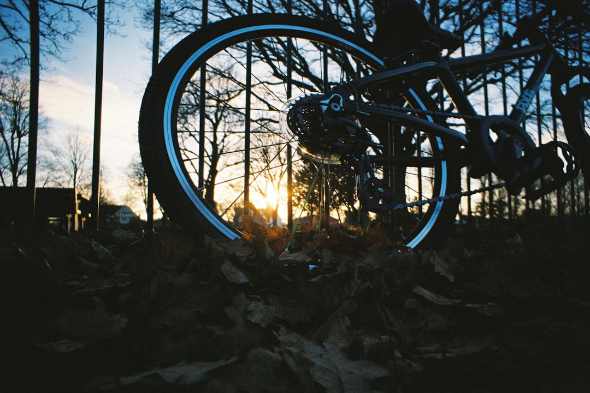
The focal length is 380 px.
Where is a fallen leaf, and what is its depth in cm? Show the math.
Position in the image: (177, 373)
Opposite edges: (118, 381), (236, 358)
Size in pixels = √((236 - 118)² + (381 - 358)²) = 120 px
Actual size ≈ 12.1 cm
Depth = focal length × actual size / size in pixels = 380 × 12.1 / 120 = 38.3 cm
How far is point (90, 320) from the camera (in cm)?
44.3
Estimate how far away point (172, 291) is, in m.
0.490
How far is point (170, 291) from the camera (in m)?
0.490
